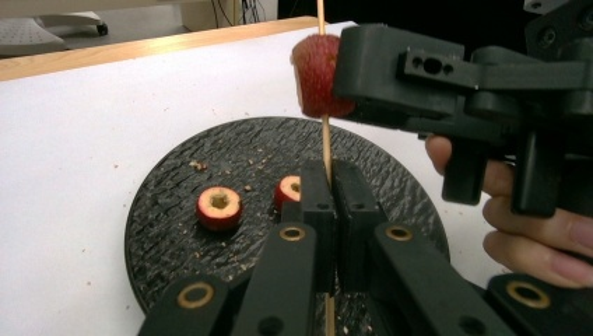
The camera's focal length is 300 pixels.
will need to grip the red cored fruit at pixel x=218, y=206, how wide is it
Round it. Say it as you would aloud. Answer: three centimetres
